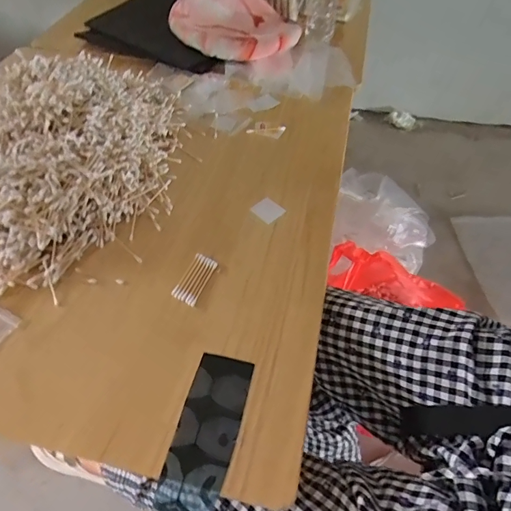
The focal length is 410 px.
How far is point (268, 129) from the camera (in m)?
0.771
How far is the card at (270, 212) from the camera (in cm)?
61.6
